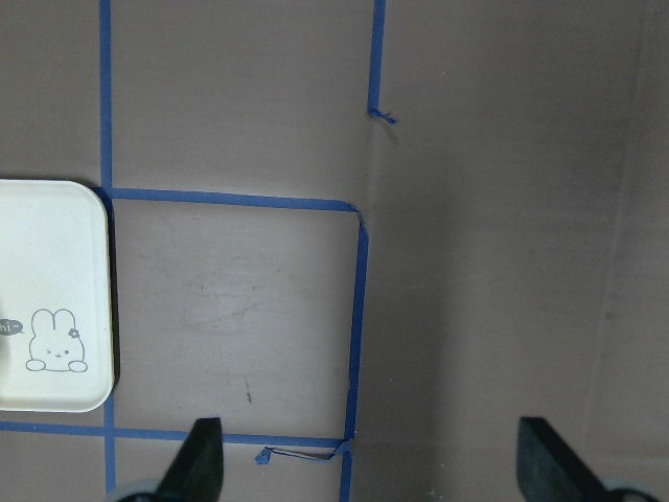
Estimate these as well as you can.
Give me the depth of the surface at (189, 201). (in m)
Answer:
0.448 metres
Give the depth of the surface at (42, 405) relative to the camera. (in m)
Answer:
0.478 metres
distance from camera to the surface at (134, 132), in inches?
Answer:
17.2 inches
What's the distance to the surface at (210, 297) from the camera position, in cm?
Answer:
46.3 centimetres
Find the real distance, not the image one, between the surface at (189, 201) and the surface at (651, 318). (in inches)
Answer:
18.0 inches
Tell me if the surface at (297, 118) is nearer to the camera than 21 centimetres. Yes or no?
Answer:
no
